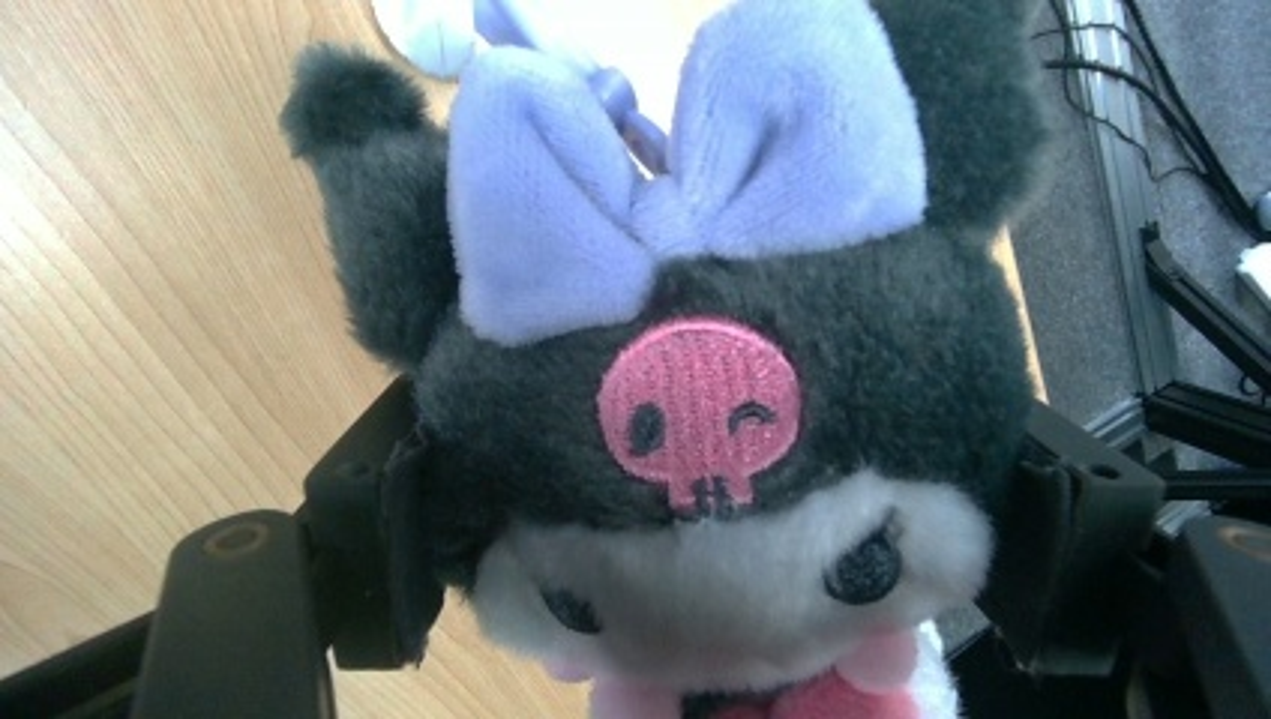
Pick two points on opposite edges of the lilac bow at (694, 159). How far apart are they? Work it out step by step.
True size ≈ 4.6 cm
Edges: (451, 208), (915, 116)
Apparent size = √((915 − 451)² + (208 − 116)²) = 473 px
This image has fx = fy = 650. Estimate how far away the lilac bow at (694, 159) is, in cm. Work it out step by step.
Distance from the camera = focal length × true size ÷ apparent size = 650 × 4.6 ÷ 473 = 6.3 cm
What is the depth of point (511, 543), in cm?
7.4
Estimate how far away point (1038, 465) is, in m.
0.072
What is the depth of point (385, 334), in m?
0.072
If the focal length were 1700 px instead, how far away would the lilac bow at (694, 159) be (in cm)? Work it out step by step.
Distance from the camera = focal length × true size ÷ apparent size = 1700 × 4.6 ÷ 473 = 16.5 cm
